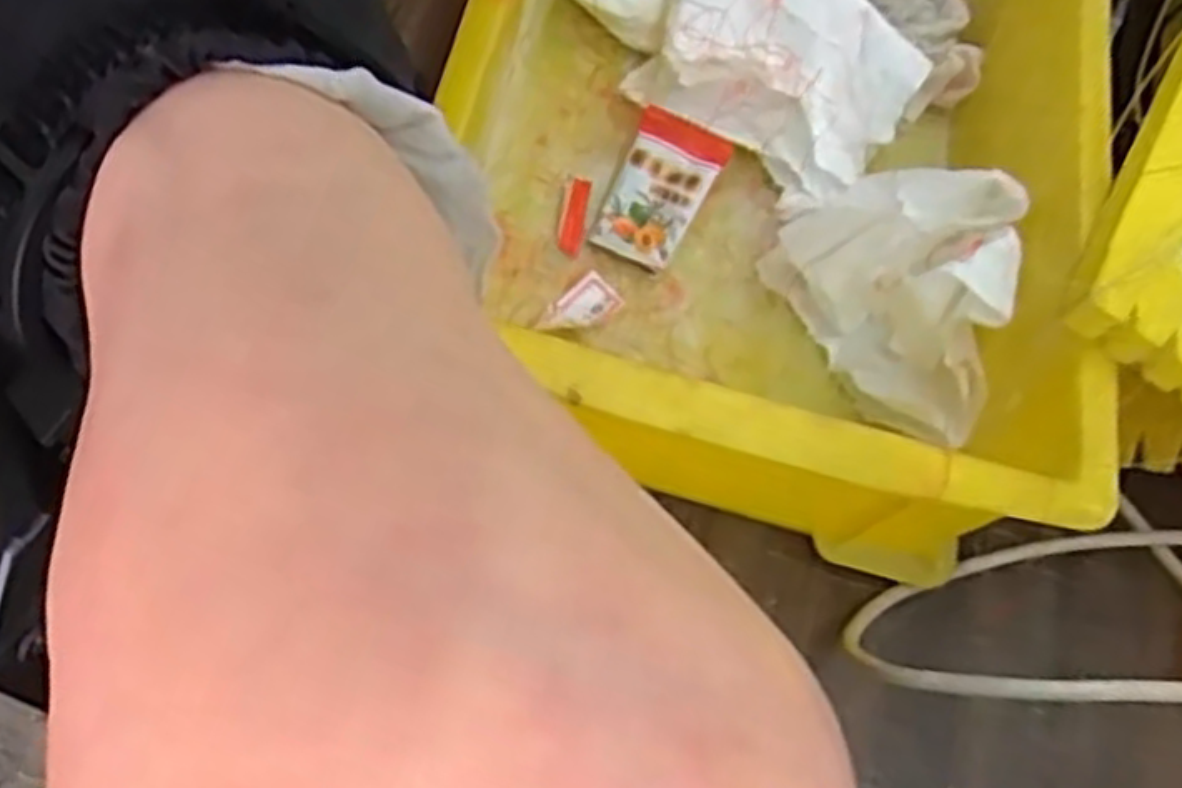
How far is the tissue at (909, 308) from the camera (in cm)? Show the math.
Opposite edges: (943, 169), (943, 447)
Physical size ≈ 8.3 cm
Size in pixels = 447 - 169 = 278 px
Focal length ≈ 1070 px
Depth = focal length * physical size / size in pixels = 1070 * 8.3 / 278 = 31.9 cm
